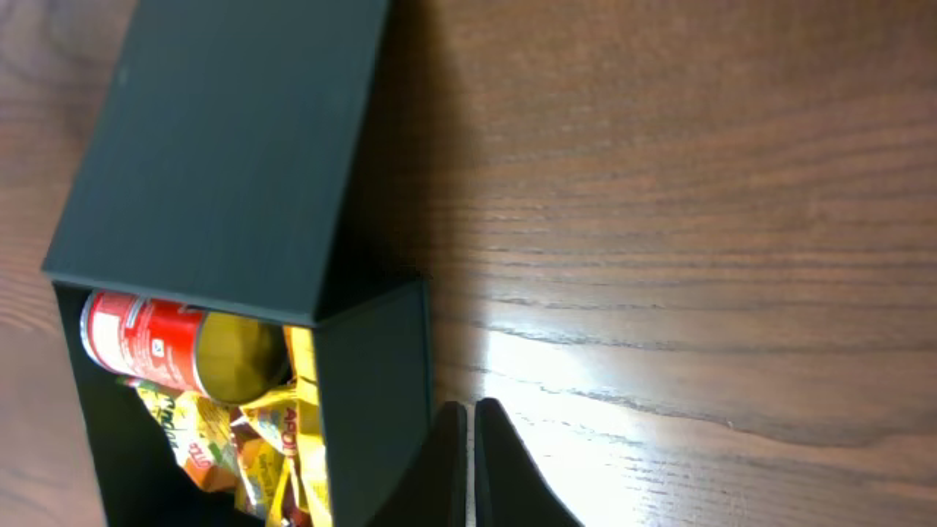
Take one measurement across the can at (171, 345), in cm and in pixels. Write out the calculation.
True size ≈ 12.2 cm
Opposite edges: (79, 324), (286, 372)
Apparent size = √((286 - 79)² + (372 - 324)²) = 212 px
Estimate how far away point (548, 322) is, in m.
0.22
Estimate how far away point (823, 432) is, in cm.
17.9
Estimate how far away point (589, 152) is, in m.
0.20
